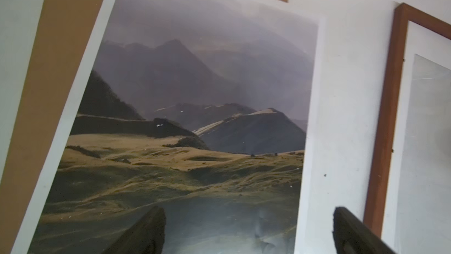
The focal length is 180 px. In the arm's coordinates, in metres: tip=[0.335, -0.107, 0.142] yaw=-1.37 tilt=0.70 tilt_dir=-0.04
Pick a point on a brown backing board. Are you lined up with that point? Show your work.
Brown backing board: at (58, 33)
Going straight down, the gripper lands at: (226, 181)
Offset right in the picture ~ -0.201 m
Offset up in the picture ~ 0.161 m
Picture right, in the arm's axes = (cos(yaw), sin(yaw)) = (cos(-1.37), sin(-1.37)) = (0.199, -0.980)
Picture up, in the arm's axes = (-sin(yaw), cos(yaw)) = (0.980, 0.199)
Move = offset right * picture right + offset up * picture up = -0.201 * (0.199, -0.980) + 0.161 * (0.980, 0.199) = (0.118, 0.229) m
Goal = tip + move = (0.335, -0.107) + (0.118, 0.229) = (0.453, 0.122) m
Length of the move = sqrt(0.118**2 + 0.229**2) = 0.258 m
Lined up (within 0.02 m)? 0.258 >= 0.02, so no
